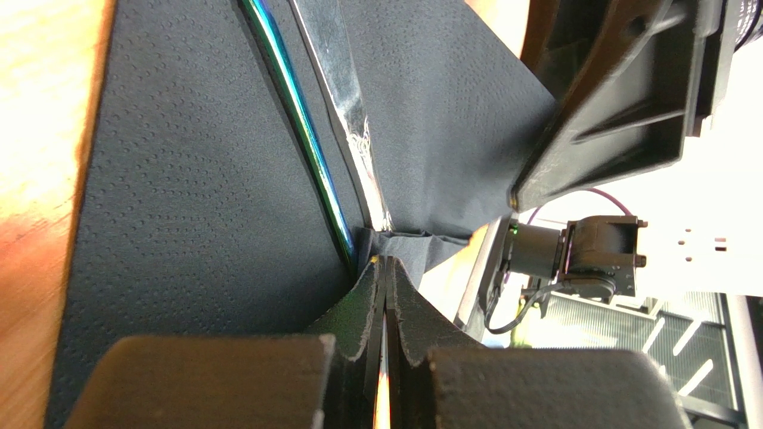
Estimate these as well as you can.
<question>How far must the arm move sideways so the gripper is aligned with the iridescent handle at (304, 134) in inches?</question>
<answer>Left by 0.8 inches</answer>
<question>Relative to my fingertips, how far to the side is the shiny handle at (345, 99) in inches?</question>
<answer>Left by 0.5 inches</answer>
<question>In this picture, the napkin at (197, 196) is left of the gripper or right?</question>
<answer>Left</answer>
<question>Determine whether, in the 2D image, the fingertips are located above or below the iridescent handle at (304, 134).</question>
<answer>Below</answer>
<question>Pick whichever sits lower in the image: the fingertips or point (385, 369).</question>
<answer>Point (385, 369)</answer>
